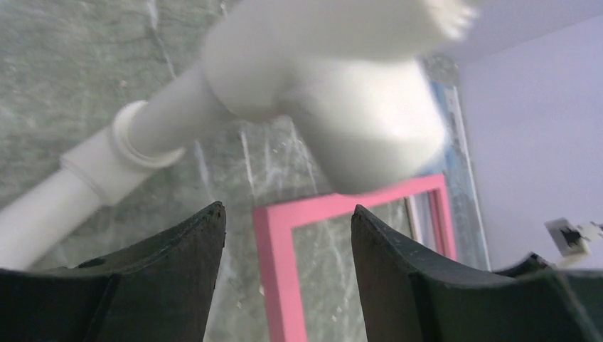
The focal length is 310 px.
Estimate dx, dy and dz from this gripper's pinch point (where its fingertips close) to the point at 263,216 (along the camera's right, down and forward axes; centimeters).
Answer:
(-2.2, 1.6, 8.6)

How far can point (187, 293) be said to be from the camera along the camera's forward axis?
98mm

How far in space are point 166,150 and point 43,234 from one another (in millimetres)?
68

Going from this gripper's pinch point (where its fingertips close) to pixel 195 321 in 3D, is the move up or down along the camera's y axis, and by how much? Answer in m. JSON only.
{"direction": "down", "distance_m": 0.034}

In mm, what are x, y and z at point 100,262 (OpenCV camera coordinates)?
(-51, 23, 77)

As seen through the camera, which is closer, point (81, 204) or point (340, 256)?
point (81, 204)

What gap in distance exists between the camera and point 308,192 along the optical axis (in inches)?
11.44

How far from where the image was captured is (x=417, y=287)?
64 millimetres

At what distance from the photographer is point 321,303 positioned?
0.930 ft

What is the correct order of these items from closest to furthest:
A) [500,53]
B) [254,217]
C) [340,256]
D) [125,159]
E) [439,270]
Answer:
[439,270]
[125,159]
[254,217]
[340,256]
[500,53]

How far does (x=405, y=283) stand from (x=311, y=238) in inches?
8.55

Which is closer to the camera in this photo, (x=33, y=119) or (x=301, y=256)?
(x=33, y=119)

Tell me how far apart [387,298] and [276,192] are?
0.606 feet

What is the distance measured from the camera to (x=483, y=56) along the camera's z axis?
0.688 meters

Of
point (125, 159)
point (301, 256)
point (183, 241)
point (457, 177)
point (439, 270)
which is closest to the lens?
point (439, 270)

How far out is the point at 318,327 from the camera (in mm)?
276

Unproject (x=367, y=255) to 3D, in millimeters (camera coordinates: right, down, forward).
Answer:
(24, 30, 110)

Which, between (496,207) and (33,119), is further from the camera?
(496,207)

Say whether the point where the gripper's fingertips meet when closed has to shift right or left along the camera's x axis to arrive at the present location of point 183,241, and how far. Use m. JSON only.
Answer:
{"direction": "left", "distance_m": 0.030}

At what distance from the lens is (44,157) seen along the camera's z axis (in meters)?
0.157

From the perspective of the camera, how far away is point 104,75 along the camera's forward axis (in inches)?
7.19

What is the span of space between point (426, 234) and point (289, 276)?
28.6cm

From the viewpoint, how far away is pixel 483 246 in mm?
633

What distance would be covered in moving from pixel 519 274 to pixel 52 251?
1.461ft

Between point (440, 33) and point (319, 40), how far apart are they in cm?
2.6

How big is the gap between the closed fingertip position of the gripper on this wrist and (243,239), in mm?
99

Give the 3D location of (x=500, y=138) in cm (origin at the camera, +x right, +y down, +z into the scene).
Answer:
(44.6, -7.7, 68.0)
